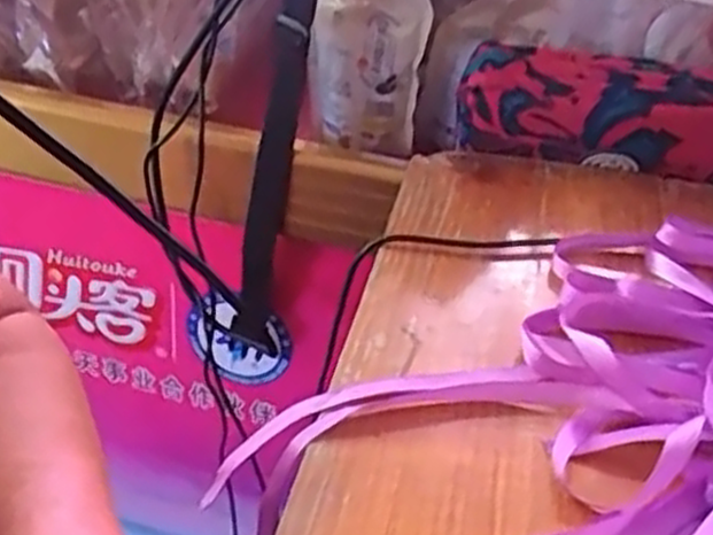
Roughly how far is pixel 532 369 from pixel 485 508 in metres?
0.08

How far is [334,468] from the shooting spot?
0.33m

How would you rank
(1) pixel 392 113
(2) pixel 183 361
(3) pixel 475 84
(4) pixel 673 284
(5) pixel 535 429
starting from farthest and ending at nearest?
(2) pixel 183 361
(1) pixel 392 113
(3) pixel 475 84
(4) pixel 673 284
(5) pixel 535 429

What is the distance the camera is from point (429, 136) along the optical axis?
65.8 cm

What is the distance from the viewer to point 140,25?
64.3 centimetres

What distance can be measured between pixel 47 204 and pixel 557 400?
0.50 m

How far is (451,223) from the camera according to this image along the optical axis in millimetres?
490

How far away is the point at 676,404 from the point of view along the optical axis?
1.154 ft

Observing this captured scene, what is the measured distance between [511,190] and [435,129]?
0.444 feet

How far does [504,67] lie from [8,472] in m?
0.39

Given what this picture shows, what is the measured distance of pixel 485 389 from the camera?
1.215 ft

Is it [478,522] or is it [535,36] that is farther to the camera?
[535,36]

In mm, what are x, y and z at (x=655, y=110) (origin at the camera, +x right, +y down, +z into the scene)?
(167, -88, 521)

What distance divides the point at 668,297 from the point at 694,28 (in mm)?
263

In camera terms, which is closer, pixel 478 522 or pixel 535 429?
pixel 478 522

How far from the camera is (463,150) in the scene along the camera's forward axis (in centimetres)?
56.7

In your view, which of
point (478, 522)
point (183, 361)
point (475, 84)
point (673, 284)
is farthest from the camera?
point (183, 361)

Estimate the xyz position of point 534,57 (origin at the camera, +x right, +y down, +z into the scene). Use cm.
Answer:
(10.4, -12.3, 54.2)

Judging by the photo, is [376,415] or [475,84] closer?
[376,415]

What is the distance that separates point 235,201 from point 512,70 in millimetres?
211

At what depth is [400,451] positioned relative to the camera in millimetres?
342

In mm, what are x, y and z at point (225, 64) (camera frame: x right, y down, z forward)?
(-93, -143, 629)

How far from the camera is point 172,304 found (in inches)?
28.16
